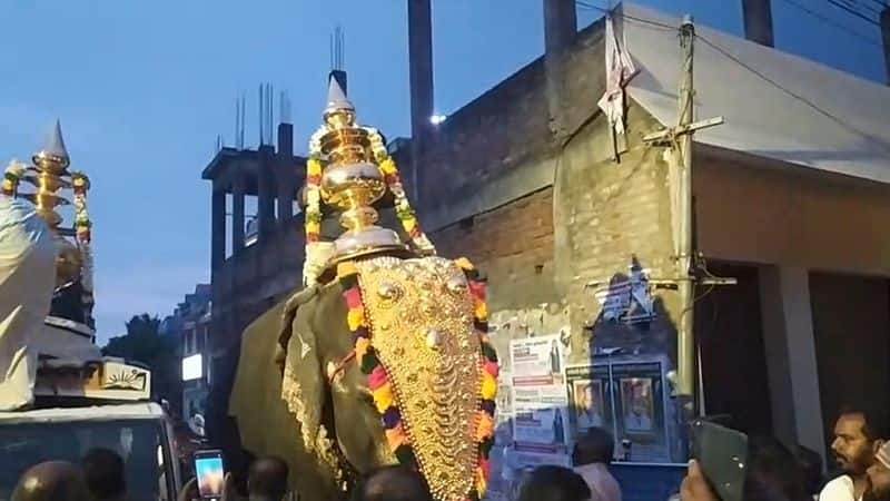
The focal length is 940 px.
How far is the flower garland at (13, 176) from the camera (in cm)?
666.0
